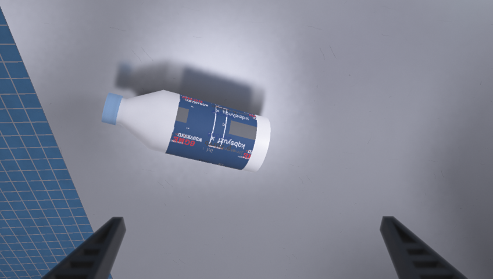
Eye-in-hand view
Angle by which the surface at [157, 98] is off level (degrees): 84°
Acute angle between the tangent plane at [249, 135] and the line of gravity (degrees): 38°
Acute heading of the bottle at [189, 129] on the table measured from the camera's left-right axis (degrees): 21°
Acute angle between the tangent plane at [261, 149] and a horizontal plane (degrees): 31°
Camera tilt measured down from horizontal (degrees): 50°
